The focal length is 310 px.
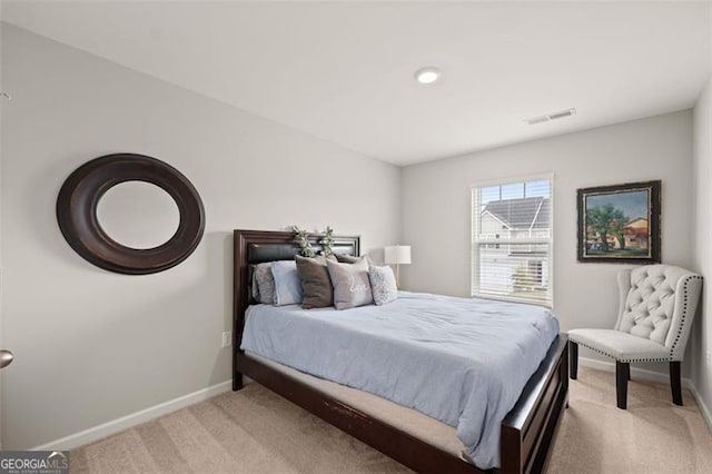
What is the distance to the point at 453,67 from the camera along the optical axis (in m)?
2.18

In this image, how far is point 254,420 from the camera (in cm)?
226

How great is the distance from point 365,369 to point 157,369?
1637 mm

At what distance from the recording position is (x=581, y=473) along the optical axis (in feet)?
5.69

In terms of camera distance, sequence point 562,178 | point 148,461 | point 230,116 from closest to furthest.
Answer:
point 148,461 → point 230,116 → point 562,178

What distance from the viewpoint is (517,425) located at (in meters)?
1.28

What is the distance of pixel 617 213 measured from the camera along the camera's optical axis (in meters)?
3.13

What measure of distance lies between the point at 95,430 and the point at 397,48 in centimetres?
312

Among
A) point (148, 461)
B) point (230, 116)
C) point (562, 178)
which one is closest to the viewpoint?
point (148, 461)

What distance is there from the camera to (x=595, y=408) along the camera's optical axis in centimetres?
242

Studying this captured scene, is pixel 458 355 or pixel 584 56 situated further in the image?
pixel 584 56

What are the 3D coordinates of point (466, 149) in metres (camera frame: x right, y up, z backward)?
(1.42, 1.12, -4.02)

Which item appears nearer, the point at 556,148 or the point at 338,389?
the point at 338,389

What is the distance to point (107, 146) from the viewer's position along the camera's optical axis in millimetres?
2107

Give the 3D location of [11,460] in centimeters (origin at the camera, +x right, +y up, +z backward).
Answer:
(-158, -103, -144)

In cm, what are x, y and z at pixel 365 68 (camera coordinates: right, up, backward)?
(7, 119, -220)

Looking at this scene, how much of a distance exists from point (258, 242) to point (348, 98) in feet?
4.94

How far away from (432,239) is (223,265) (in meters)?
2.88

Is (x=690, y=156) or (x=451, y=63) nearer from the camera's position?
(x=451, y=63)

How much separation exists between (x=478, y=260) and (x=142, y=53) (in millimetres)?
3949

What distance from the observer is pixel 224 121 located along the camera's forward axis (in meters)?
2.74

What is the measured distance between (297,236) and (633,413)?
3.12 meters

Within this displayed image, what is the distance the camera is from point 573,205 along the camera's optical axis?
339 cm
